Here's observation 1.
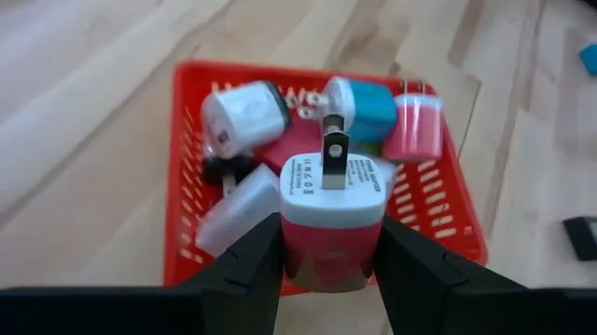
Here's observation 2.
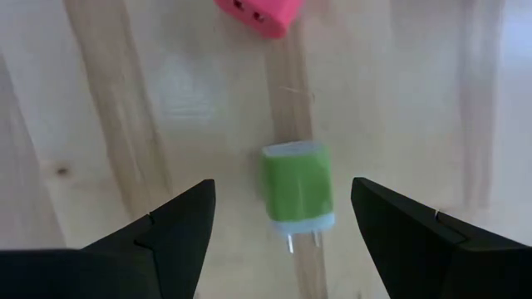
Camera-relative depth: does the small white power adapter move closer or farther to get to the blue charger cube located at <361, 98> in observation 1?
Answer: farther
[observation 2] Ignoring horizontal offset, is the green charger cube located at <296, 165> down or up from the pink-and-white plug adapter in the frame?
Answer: down
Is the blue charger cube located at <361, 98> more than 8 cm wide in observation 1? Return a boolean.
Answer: False
